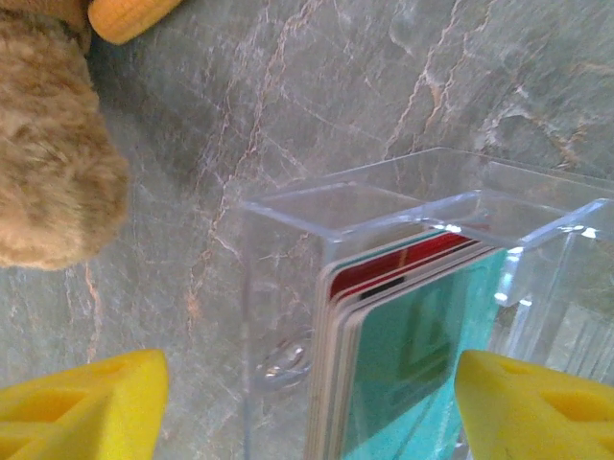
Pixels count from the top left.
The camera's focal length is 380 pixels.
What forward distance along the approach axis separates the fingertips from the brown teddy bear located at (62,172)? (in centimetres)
Roughly 4.9 cm.
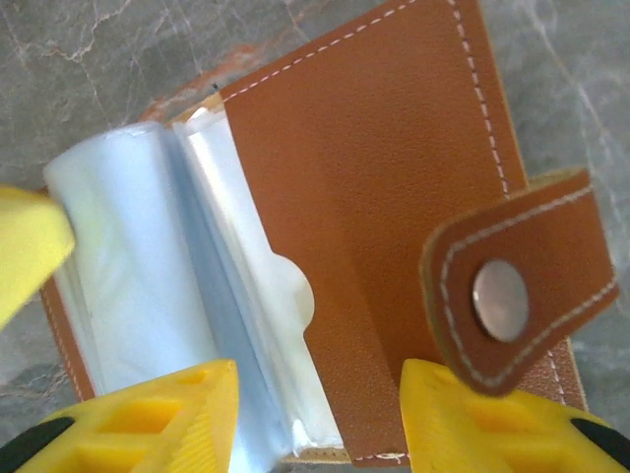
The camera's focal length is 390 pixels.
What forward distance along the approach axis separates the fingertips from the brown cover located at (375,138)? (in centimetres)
Roughly 1.4 cm.
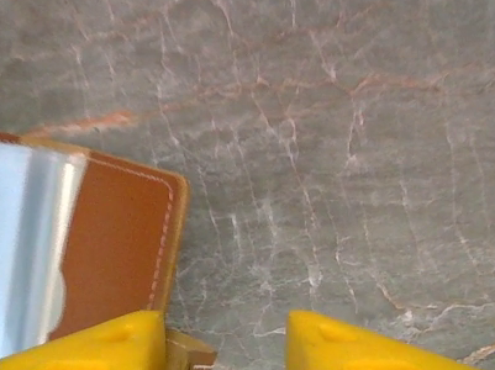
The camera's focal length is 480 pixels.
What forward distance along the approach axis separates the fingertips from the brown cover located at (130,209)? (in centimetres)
Roughly 7.3 cm.
